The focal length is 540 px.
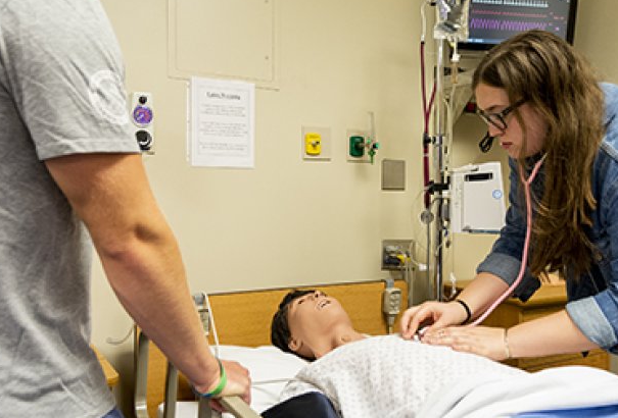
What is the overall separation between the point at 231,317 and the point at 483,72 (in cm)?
131

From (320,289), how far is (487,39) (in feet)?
4.54

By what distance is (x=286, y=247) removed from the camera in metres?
2.35

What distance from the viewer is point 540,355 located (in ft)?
4.32

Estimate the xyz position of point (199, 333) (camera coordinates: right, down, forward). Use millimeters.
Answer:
(-170, 195, 833)

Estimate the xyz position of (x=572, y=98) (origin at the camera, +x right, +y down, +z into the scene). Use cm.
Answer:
(62, -26, 128)

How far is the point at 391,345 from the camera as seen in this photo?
1.35m

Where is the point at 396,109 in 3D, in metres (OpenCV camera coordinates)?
(0.42, -0.48, 2.58)

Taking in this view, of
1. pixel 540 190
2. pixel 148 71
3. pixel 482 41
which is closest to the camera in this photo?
pixel 540 190

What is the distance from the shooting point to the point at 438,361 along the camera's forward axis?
124 cm

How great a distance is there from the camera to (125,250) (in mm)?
702

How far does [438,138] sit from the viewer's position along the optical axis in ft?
7.34

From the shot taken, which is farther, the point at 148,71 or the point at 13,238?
the point at 148,71

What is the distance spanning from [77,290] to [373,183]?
191cm

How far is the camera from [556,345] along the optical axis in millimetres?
1292

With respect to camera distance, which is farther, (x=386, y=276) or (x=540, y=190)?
(x=386, y=276)

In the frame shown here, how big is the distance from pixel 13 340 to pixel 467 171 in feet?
6.25

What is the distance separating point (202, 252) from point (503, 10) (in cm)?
175

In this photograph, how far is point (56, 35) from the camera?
0.61 metres

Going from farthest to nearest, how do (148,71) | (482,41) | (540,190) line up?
(482,41)
(148,71)
(540,190)

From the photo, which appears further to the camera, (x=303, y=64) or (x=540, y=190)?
(x=303, y=64)

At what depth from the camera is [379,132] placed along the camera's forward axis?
2.54 meters

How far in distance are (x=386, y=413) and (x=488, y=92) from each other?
82cm
